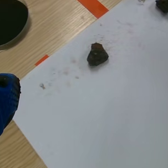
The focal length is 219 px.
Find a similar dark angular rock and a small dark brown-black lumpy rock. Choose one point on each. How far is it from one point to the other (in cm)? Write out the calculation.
Similar dark angular rock: at (167, 2), depth ≈ 27.2 cm
Small dark brown-black lumpy rock: at (96, 54), depth ≈ 25.6 cm
Gap across the image ≈ 11.2 cm
Depth gap = 27.2 − 25.6 = 1.6 cm
Distance = √(gap across the image² + depth gap²) = √(11.2² + 1.6²) = 11.3 cm
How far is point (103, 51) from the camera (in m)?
0.261
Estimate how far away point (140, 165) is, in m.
0.228
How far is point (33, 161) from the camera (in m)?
0.239
